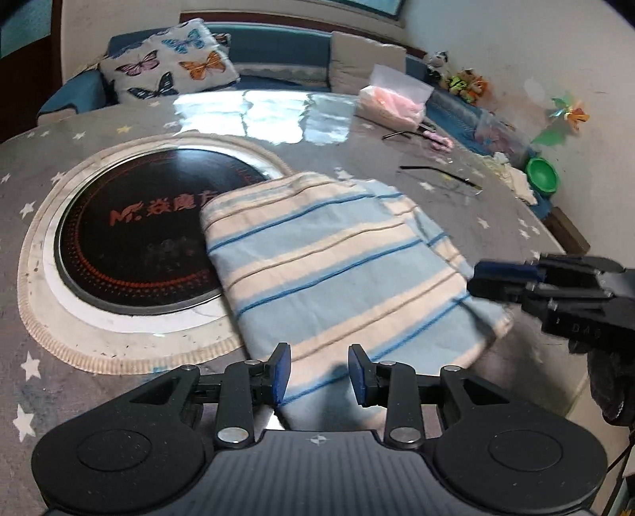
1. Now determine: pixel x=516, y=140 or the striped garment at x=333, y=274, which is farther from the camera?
Pixel x=516, y=140.
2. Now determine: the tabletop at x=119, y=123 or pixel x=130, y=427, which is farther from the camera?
The tabletop at x=119, y=123.
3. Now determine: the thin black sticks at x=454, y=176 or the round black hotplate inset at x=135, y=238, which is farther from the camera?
The thin black sticks.
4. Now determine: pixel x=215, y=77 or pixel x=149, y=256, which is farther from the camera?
Pixel x=215, y=77.
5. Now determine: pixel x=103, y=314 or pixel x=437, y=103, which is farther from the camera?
Pixel x=437, y=103.
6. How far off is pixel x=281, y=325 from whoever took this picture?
179 mm.
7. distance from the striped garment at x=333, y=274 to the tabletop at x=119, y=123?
415 mm.
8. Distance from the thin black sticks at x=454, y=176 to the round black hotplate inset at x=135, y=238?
451 mm.
